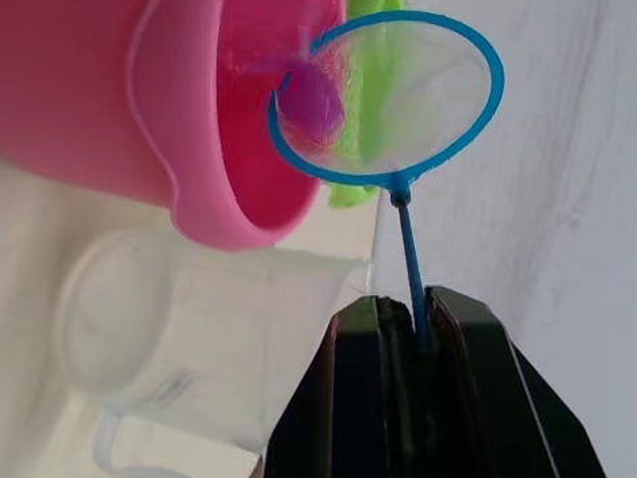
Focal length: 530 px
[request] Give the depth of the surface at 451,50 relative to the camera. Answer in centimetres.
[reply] approx. 17.3 centimetres
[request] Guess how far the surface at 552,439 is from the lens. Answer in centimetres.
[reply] approx. 5.8 centimetres
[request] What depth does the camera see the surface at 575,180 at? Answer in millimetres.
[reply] approx. 689 millimetres
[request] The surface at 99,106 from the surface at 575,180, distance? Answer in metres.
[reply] approx. 0.683 metres
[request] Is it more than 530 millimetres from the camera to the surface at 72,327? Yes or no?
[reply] no
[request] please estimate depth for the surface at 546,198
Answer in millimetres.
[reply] approx. 711 millimetres
